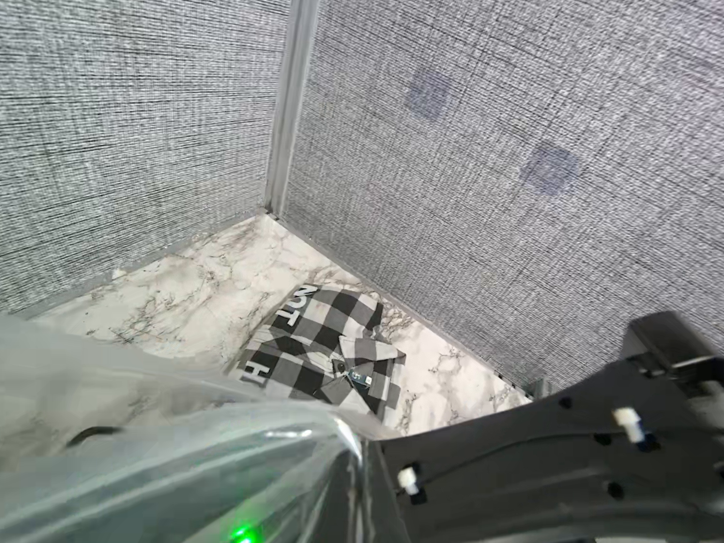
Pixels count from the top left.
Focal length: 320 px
Input: Under 0.052 m from the camera, point (510, 476)? Reply YES or NO.
Output: NO
Input: Does the camera see point (26, 442) from a shorter distance than point (319, 192)? Reply YES or NO.
Output: YES
Input: Distance of point (684, 148) from the lens?
Output: About 0.438 m
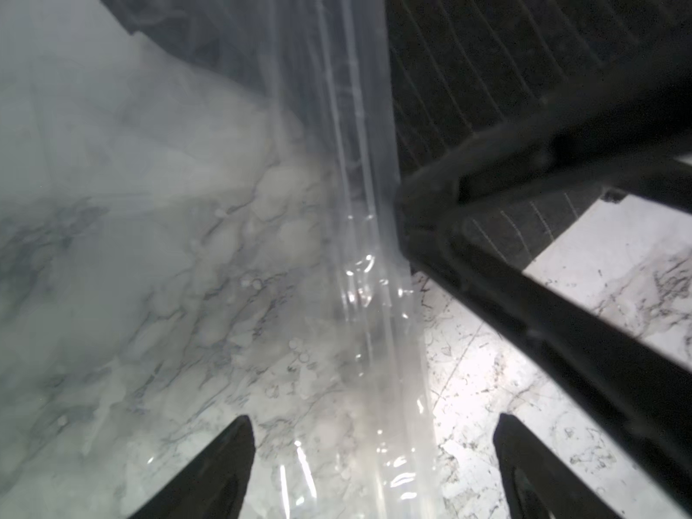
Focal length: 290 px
Input: Under 0.067 m from the camera, point (134, 152)? Reply YES or NO.
Output: NO
Input: Distance of point (186, 80) from the lens?
Output: About 0.140 m
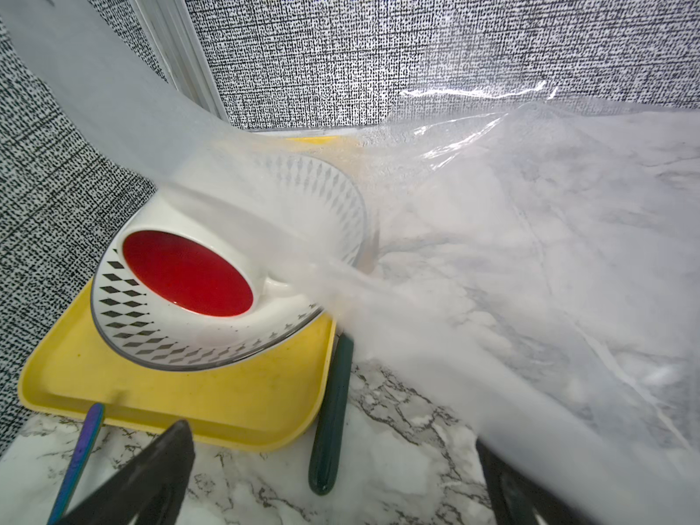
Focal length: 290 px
Input: Under 0.64 m from the camera, point (438, 108)? Reply YES or NO.
Output: YES
Input: Distance of point (228, 120) from the lens?
Output: About 0.425 m
